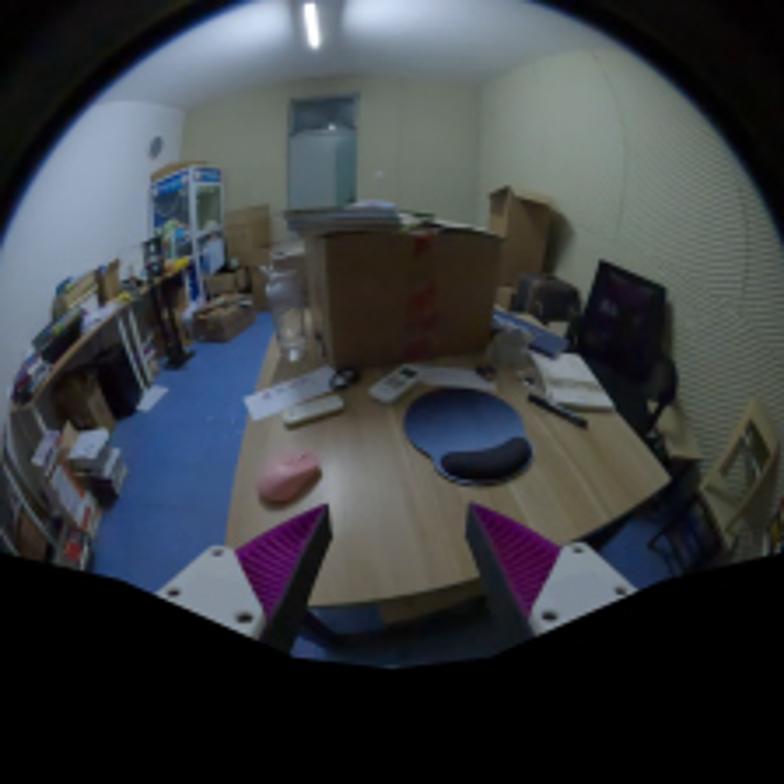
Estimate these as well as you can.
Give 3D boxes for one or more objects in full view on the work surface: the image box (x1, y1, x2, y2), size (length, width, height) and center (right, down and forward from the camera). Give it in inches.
1. pink computer mouse: [256, 452, 322, 504], [4.1, 2.4, 1.3], [-6.1, 4.9, 17.0] in
2. blue mouse pad: [402, 388, 532, 486], [9.3, 8.0, 0.9], [5.6, 2.5, 20.8] in

